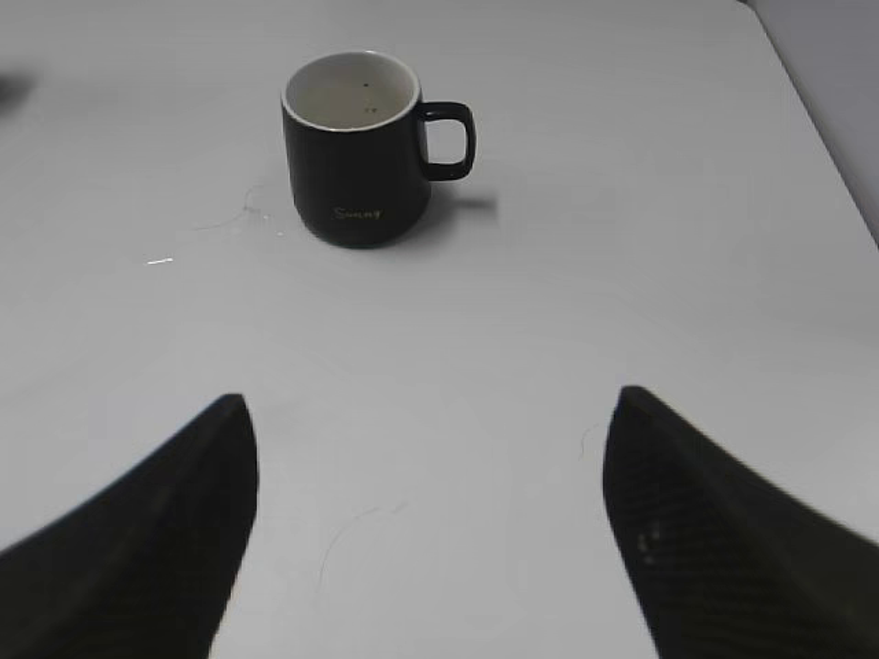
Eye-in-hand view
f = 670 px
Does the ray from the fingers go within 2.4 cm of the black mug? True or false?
False.
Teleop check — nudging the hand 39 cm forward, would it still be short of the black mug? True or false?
False.
